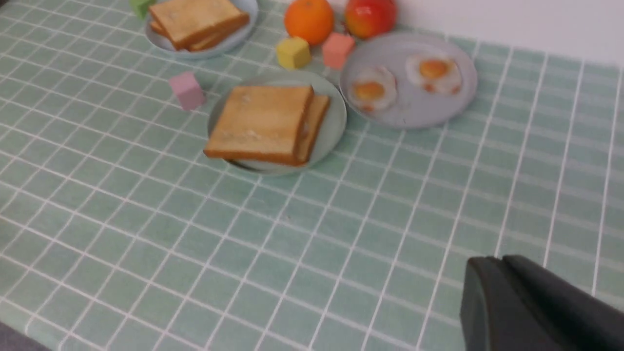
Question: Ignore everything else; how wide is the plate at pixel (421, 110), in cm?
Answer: 18.4

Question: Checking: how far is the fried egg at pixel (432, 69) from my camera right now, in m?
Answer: 0.622

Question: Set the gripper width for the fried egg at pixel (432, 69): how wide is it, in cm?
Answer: 7.5

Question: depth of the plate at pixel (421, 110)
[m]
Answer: 0.589

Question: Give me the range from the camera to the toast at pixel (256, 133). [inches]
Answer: 21.3

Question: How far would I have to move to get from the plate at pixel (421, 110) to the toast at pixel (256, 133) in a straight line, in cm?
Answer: 22.1

